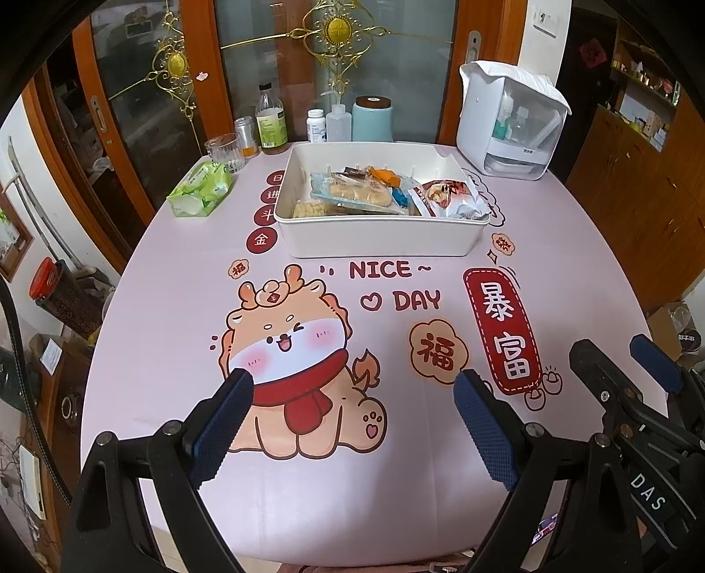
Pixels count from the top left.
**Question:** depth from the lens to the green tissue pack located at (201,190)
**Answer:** Roughly 47.5 centimeters from the viewpoint.

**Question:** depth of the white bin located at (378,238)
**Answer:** Roughly 37.6 centimeters from the viewpoint.

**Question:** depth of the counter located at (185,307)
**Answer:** Roughly 36.4 centimeters from the viewpoint.

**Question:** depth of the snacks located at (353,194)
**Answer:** Roughly 36.6 centimeters from the viewpoint.

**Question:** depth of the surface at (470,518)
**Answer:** Roughly 21.2 centimeters from the viewpoint.

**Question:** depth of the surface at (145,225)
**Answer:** Roughly 87.7 centimeters from the viewpoint.

